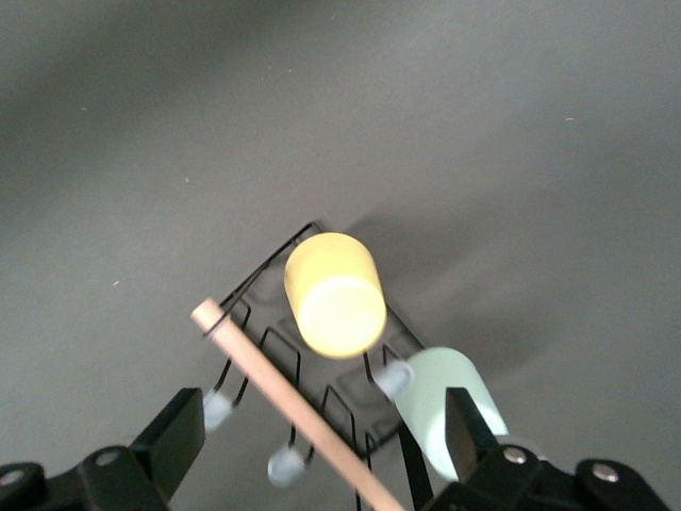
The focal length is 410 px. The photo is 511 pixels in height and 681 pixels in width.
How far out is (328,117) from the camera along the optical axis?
38.5 cm

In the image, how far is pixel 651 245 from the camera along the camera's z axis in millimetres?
415

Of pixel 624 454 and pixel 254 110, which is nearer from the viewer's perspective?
pixel 254 110

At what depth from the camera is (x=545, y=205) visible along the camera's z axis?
15.95 inches

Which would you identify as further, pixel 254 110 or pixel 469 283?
pixel 469 283

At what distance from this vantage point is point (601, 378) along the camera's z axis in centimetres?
43.9

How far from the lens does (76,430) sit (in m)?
0.433

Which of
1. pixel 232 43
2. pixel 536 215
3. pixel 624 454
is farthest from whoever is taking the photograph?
pixel 624 454

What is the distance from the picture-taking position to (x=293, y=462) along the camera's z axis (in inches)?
10.78

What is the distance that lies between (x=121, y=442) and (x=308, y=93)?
409 mm

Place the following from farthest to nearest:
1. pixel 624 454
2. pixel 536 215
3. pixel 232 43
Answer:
pixel 624 454 → pixel 536 215 → pixel 232 43

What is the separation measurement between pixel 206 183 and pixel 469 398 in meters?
0.330

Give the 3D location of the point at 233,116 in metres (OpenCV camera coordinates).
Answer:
(-0.102, -0.131, 0.383)

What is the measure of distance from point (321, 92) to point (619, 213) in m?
0.317

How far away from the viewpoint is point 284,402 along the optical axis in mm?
247

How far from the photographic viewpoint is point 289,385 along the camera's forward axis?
0.822ft

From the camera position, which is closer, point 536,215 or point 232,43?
point 232,43

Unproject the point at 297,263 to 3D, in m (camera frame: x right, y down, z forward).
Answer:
(-0.033, 0.005, 0.299)

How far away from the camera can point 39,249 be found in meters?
0.399

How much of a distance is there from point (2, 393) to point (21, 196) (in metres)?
0.207

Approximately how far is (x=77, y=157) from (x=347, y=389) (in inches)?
13.75

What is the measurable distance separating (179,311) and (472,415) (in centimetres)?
35.3

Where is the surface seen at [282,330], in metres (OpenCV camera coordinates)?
(-0.062, 0.075, 0.420)
